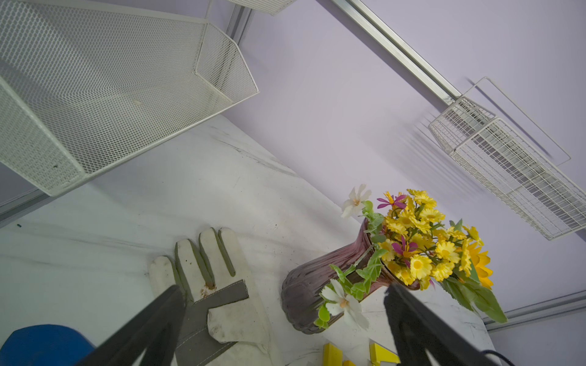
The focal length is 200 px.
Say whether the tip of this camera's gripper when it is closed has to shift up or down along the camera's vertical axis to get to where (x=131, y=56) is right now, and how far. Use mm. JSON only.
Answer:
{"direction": "up", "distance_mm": 213}

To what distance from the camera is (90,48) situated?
23.6 cm

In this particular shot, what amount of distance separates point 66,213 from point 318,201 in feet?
1.72

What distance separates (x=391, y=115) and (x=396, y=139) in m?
0.06

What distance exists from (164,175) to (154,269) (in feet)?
0.58

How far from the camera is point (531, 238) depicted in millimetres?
570

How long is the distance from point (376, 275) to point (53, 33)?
0.39 meters

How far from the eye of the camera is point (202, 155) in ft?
1.60

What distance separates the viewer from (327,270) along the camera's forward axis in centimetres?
31.8

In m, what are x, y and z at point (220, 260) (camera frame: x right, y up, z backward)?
(-0.116, -0.127, -0.353)

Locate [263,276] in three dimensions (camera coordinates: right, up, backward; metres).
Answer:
(-0.046, -0.168, -0.385)

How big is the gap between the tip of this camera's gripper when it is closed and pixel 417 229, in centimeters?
19.5

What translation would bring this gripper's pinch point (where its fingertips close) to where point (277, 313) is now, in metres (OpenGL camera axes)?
(-0.018, -0.166, -0.262)

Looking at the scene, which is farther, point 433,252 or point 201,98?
point 201,98

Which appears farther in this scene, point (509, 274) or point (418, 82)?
point (509, 274)

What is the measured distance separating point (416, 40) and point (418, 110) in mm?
142

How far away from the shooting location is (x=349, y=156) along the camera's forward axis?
0.59 m

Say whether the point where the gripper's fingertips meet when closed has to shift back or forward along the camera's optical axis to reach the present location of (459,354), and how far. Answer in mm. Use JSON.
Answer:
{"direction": "back", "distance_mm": 37}

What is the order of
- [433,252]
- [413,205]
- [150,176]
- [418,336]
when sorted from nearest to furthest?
[418,336] → [433,252] → [413,205] → [150,176]

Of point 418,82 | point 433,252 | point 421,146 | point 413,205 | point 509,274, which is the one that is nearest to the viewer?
point 433,252

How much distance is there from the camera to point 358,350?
398 millimetres

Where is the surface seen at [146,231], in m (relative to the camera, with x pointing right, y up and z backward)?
(-0.223, -0.076, -0.325)

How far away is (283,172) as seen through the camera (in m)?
0.62

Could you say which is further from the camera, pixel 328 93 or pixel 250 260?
pixel 328 93

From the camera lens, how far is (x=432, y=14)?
404 millimetres

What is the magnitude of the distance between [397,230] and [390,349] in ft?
1.19

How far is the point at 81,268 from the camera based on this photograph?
0.851 ft
